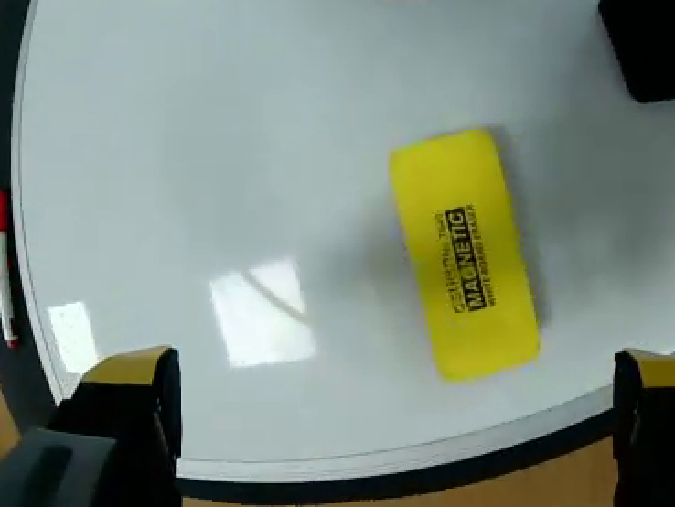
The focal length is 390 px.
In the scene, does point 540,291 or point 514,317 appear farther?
point 540,291

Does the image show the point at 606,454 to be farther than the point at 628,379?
Yes

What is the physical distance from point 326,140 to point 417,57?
0.066 metres

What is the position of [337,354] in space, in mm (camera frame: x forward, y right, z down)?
(201, -1, 54)

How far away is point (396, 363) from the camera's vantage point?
7.70 inches

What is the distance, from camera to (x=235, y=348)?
21.3 cm

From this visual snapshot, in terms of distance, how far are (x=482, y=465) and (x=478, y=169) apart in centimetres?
17.3

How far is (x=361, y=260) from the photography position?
195 millimetres

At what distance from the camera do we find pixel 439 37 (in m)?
0.178

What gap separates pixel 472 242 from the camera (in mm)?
158

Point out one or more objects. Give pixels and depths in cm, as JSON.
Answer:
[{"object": "eraser", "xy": [465, 253], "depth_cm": 15.9}]

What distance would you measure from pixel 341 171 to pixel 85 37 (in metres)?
0.249

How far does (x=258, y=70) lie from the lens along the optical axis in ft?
0.655

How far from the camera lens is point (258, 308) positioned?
20.8cm

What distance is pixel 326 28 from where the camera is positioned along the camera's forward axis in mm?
190

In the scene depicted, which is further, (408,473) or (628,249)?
(408,473)

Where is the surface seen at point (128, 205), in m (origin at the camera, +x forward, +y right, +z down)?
(0.223, -0.136, -0.025)

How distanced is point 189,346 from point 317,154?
138 millimetres
